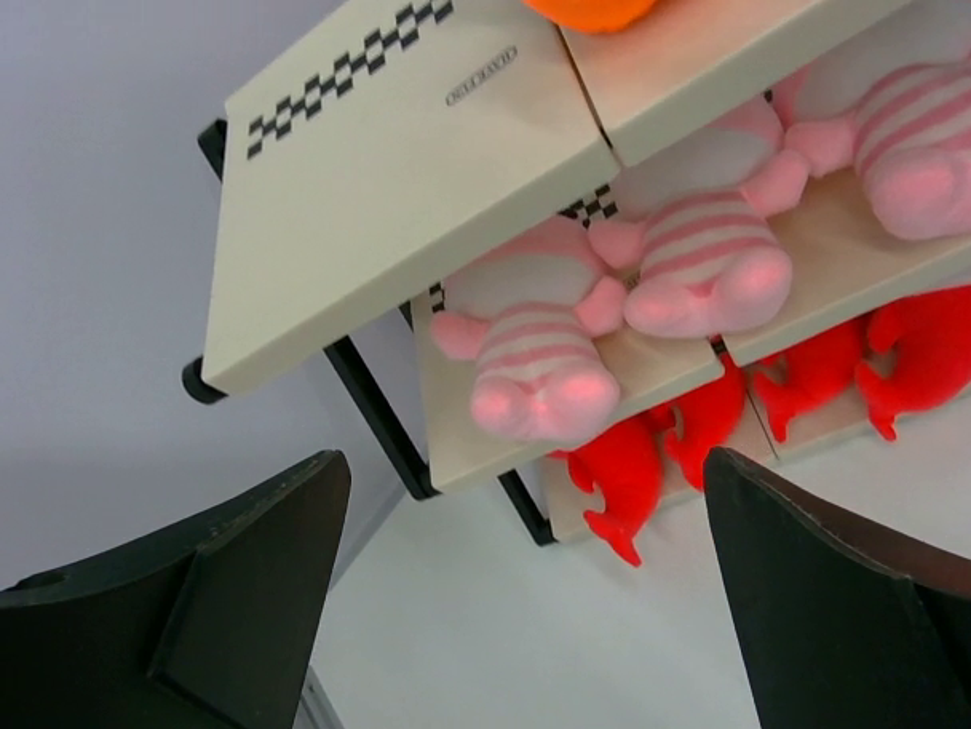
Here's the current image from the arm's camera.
The approach depth from the fingertips to the checkered top board at <420, 128> is about 21.1 cm.
With the gripper as reference, the checkered top board at <420, 128> sits to the left.
For the fingers to line up with the pale pink plush animal at <914, 103>, the hand should shift 20.2 cm right.
To center on the checkered strip at <324, 88>, the arm must translate left.
The gripper's remaining advance to be level with the checkered strip at <324, 88> is 29.7 cm.
